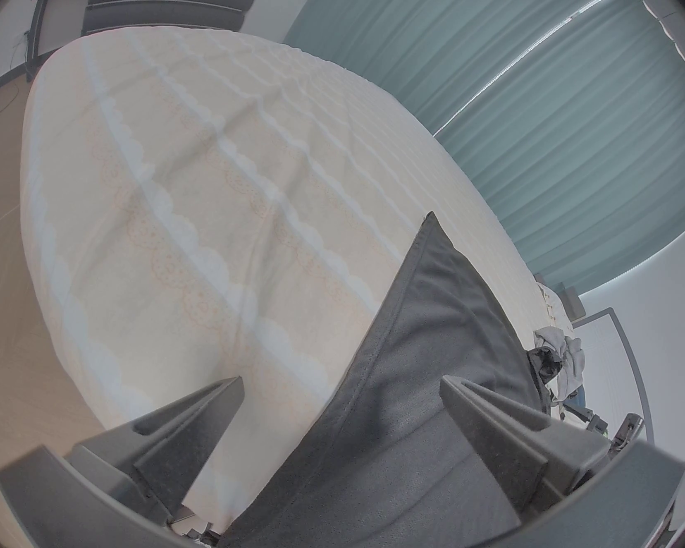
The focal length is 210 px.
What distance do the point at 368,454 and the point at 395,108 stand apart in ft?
3.396

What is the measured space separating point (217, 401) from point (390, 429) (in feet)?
0.368

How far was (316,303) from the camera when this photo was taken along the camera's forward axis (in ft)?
0.456

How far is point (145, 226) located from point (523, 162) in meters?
1.776

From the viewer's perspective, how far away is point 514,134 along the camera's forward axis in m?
1.007

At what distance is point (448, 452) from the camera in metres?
0.140

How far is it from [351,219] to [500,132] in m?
1.588

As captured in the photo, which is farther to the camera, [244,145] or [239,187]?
[244,145]

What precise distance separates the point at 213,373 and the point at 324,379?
6.1 cm

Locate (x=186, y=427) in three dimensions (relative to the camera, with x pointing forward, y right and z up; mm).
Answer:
(48, -48, -47)

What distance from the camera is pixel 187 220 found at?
110 mm

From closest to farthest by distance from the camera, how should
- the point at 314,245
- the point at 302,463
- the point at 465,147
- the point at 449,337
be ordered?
the point at 302,463 < the point at 314,245 < the point at 449,337 < the point at 465,147

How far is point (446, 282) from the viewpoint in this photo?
9.72 inches

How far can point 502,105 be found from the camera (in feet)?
3.121

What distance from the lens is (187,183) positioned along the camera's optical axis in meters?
0.118

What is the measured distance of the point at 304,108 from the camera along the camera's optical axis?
0.859 feet

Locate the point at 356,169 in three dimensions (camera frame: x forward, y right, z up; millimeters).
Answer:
(258, 19, 133)

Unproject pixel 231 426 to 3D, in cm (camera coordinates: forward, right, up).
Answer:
(8.1, -5.3, -7.2)

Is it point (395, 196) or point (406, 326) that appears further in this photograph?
point (395, 196)

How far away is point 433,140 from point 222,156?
104.2cm

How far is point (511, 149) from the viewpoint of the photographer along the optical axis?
1.065 m

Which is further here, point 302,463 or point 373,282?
point 373,282

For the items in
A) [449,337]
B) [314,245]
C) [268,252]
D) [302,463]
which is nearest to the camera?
[302,463]
